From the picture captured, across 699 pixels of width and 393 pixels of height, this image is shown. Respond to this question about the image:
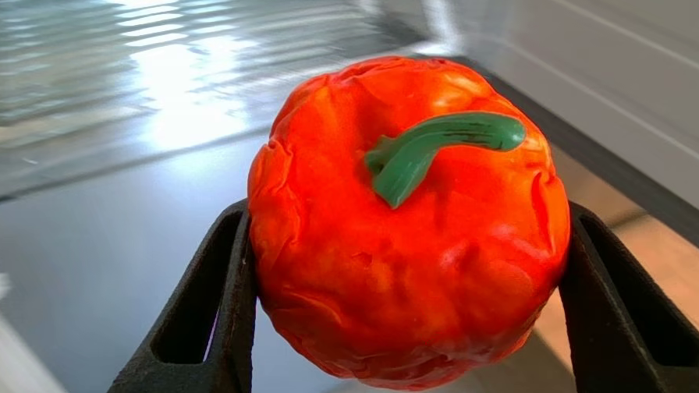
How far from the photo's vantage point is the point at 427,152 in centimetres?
8.9

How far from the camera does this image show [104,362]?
0.70 meters

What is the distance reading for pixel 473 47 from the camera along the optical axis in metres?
0.50

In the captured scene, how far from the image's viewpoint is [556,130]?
0.44 m

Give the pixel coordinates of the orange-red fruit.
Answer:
[408,259]

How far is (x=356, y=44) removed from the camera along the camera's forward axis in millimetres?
587

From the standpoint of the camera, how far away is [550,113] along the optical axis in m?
0.44
